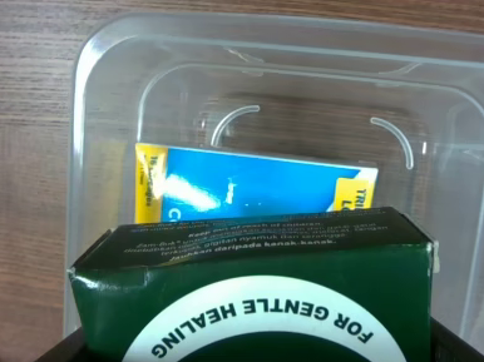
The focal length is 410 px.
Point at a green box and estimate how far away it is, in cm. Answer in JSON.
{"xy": [248, 310], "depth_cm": 7.0}
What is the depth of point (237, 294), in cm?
7.0
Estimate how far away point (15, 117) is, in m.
0.22
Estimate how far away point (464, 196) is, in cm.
20.1
